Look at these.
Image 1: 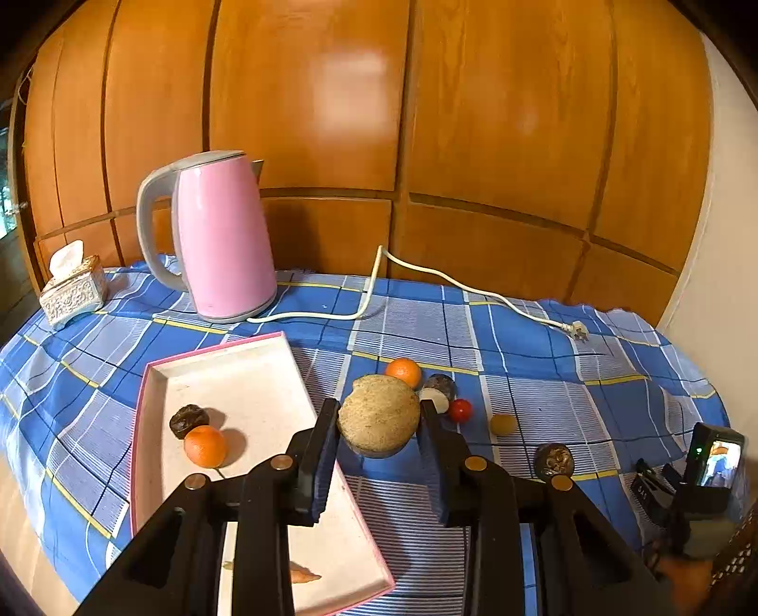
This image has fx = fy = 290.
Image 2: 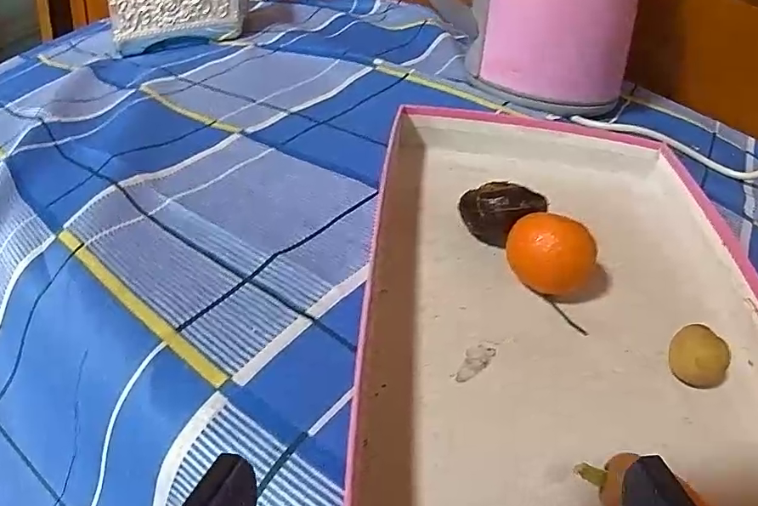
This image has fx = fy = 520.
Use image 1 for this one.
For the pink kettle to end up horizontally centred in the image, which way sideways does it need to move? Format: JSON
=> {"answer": "right"}
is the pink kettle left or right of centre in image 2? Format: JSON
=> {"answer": "right"}
